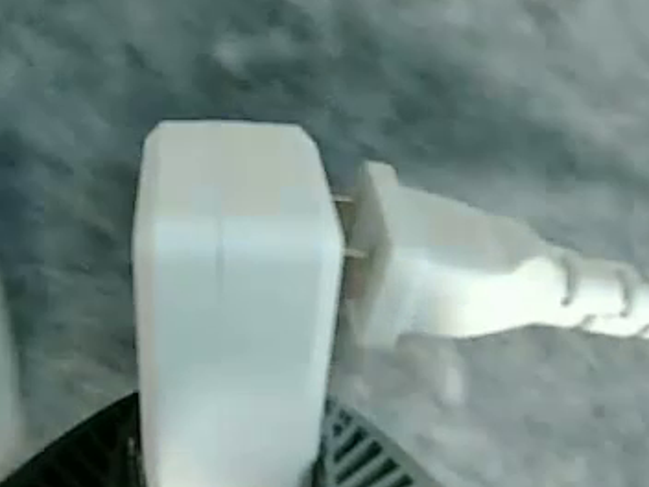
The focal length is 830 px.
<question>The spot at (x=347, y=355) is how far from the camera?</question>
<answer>169 millimetres</answer>
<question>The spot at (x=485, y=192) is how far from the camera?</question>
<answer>155 millimetres</answer>
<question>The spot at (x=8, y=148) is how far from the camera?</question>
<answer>159 millimetres</answer>
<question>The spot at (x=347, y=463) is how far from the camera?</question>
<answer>109 millimetres</answer>
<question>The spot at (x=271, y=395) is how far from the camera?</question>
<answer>108 millimetres</answer>
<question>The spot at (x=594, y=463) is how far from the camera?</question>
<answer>166 millimetres</answer>
